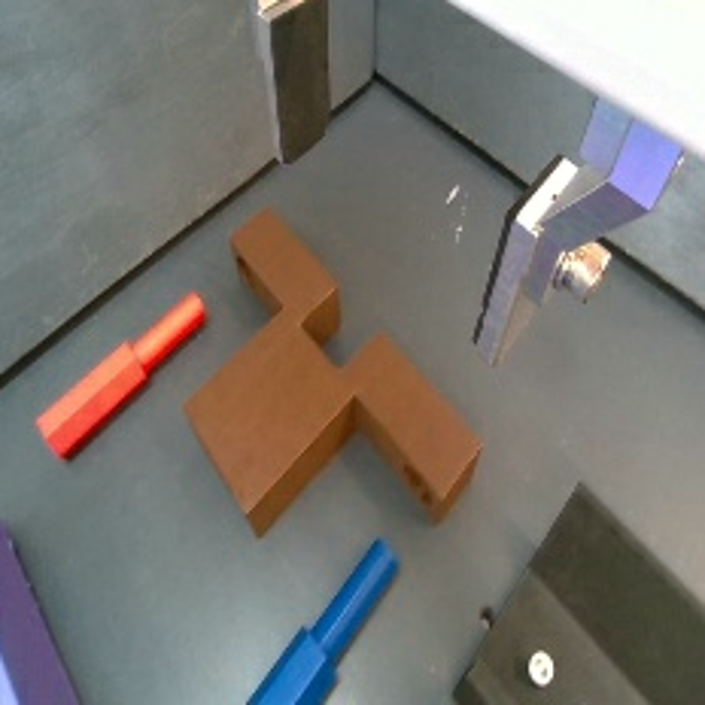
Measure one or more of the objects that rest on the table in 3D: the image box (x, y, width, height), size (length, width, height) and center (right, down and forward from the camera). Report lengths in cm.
brown block: [185, 213, 295, 322]; [17.5, 10.0, 3.1]; [-2.9, 1.6, 26.6] cm
red peg: [36, 292, 171, 167]; [9.9, 1.9, 2.0]; [-13.1, 0.5, 28.5] cm

